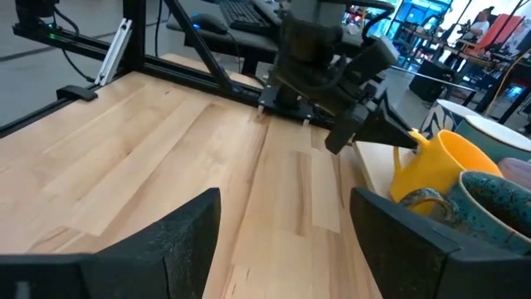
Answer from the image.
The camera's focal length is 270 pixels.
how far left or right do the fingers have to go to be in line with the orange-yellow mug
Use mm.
195 mm right
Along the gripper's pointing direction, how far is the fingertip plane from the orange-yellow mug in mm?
181 mm
